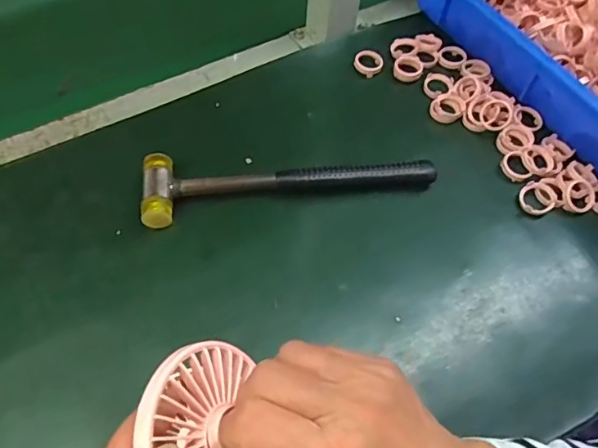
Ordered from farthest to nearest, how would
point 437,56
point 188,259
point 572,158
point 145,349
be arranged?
point 437,56
point 572,158
point 188,259
point 145,349

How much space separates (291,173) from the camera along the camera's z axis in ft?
1.387

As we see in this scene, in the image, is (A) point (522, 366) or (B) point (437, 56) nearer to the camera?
(A) point (522, 366)

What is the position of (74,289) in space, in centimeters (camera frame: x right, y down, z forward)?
(-16.8, 4.9, 38.1)

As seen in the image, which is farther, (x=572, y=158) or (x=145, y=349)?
(x=572, y=158)

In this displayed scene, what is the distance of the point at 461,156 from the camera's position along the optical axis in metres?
0.461

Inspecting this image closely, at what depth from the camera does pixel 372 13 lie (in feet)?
1.871

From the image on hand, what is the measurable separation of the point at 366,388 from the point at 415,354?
0.157 meters

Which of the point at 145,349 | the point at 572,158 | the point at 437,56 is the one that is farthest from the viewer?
the point at 437,56

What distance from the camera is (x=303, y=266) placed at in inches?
15.62

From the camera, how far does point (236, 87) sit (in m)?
0.489

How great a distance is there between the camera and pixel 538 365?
374mm

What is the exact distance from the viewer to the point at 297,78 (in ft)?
1.637

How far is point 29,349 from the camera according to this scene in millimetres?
358

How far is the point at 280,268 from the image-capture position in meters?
0.397

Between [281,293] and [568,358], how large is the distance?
21.4 cm

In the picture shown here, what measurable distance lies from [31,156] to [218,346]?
293mm

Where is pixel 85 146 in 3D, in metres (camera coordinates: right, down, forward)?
(-0.189, -0.068, 0.451)

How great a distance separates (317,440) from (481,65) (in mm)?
423

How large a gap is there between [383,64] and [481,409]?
324mm

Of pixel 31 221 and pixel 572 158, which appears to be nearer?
pixel 31 221

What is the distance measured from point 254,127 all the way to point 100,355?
0.766 ft

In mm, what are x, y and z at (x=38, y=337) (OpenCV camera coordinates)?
(-185, 81, 362)
